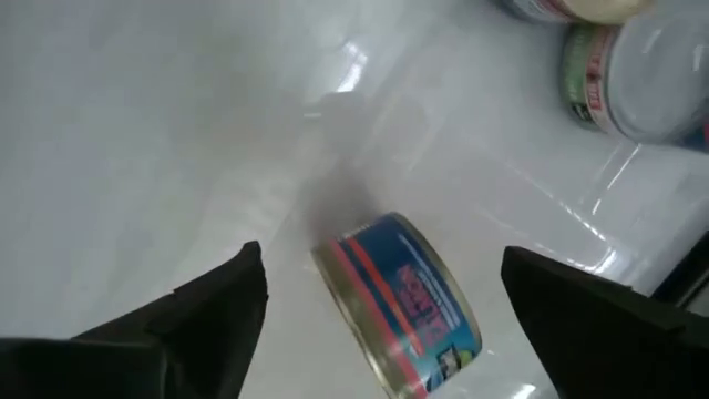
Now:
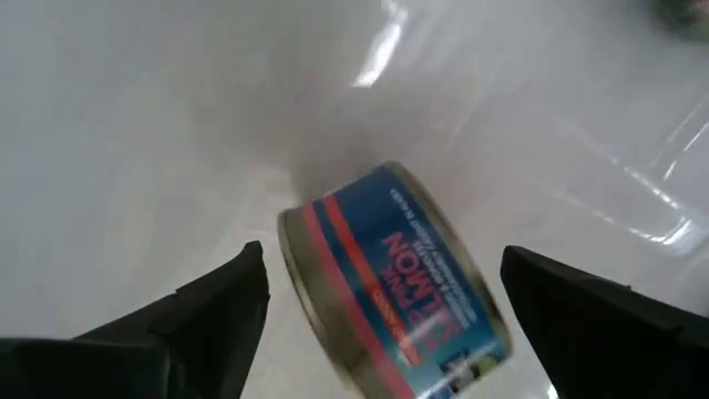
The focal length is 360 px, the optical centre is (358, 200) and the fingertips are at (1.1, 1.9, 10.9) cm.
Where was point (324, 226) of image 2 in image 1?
[352, 260]
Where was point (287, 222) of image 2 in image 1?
[322, 256]
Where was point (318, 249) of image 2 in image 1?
[350, 276]
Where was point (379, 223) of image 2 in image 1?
[393, 258]
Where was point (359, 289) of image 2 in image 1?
[381, 303]
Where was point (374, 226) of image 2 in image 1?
[390, 260]
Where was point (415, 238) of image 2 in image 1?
[419, 269]
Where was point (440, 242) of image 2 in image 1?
[435, 271]
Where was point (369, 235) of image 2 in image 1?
[386, 266]
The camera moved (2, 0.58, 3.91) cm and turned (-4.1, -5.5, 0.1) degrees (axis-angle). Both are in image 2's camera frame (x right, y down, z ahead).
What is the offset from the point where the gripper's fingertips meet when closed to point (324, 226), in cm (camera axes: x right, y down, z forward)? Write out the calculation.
In image 1: (352, 260)
Lens distortion: small
With the camera's turn undone = (352, 260) rotated by (4.1, 5.5, -0.1) degrees = (387, 234)
Disparity in x = 387 - 324 = 63 px
Pixels from centre = 387 - 358 = 29 px
Depth = (focal length × move right - pixels from centre × move ahead) / disparity = (360 × 2 - 29 × 3.91) / 63 = (720 - 113.39) / 63 = 606.61 / 63 = 9.6 cm
Right of the camera = (x - centre x) × depth / focal length = (324 - 358) × 9.6 / 360 = -0.9 cm
Down from the camera = (y - centre y) × depth / focal length = (226 - 200) × 9.6 / 360 = 0.7 cm
Offset = (right, down, depth) - fingertips = (-0.9, 0.7, 9.6) - (1.1, 1.9, 10.9) = (-2.0, -1.2, -1.3) cm
If I closed now, would that point be between the fingertips? maybe
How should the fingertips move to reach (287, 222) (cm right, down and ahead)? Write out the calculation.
In image 1: (322, 256)
Lens distortion: small
With the camera's turn undone = (322, 256) rotated by (4.1, 5.5, -0.1) degrees = (357, 230)
Disparity in x = 357 - 287 = 70 px
Pixels from centre = 357 - 358 = -1 px
Depth = (focal length × move right - pixels from centre × move ahead) / disparity = (360 × 2 - (-1) × 3.91) / 70 = (720 - (-3.91)) / 70 = 723.91 / 70 = 10.3 cm
Right of the camera = (x - centre x) × depth / focal length = (287 - 358) × 10.3 / 360 = -2.0 cm
Down from the camera = (y - centre y) × depth / focal length = (222 - 200) × 10.3 / 360 = 0.6 cm
Offset = (right, down, depth) - fingertips = (-2.0, 0.6, 10.3) - (1.1, 1.9, 10.9) = (-3.1, -1.3, -0.6) cm
If I closed now, would that point be between the fingertips? maybe
